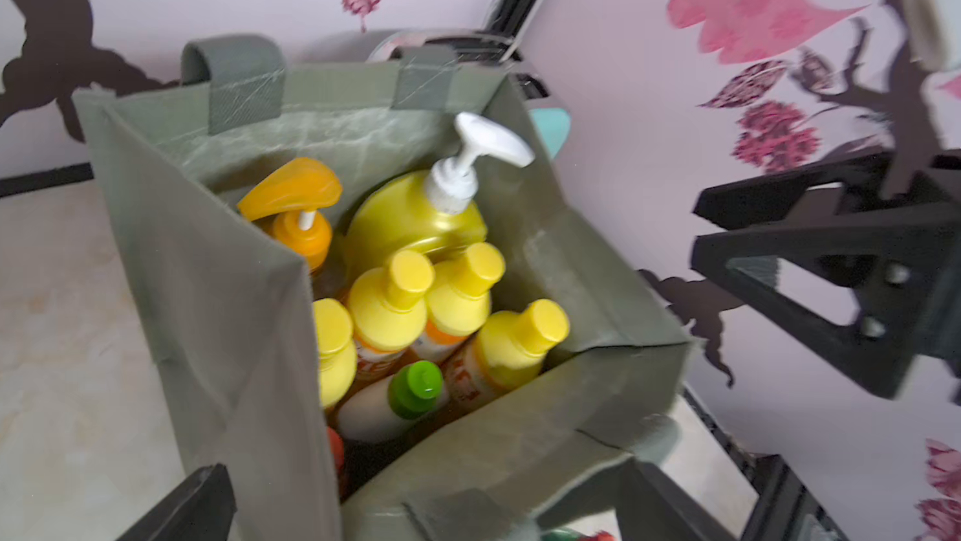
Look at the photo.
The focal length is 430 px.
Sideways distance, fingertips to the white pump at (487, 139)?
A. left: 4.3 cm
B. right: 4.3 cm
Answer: B. right: 4.3 cm
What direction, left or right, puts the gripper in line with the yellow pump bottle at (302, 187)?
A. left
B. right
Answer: A. left
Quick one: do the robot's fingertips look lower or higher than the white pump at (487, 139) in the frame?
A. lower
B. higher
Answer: A. lower
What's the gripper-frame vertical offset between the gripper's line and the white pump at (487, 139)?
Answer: Up: 2.0 cm
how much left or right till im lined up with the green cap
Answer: Left: 0.2 cm
